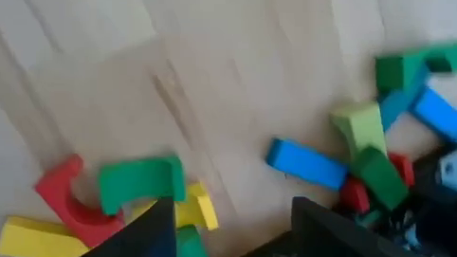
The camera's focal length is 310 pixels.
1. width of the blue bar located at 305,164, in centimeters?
From the image, the width of the blue bar located at 305,164 is estimated at 2.7 cm.
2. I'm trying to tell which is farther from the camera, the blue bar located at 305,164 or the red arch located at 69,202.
Of the pair the blue bar located at 305,164 and the red arch located at 69,202, the one farther out is the blue bar.
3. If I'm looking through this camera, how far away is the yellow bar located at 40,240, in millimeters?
Looking through the camera, the yellow bar located at 40,240 is about 230 mm away.
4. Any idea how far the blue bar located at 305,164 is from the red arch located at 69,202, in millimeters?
A straight line from the blue bar located at 305,164 to the red arch located at 69,202 would be 191 mm long.
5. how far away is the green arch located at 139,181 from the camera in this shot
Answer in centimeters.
The green arch located at 139,181 has a depth from the camera of 23.5 cm.
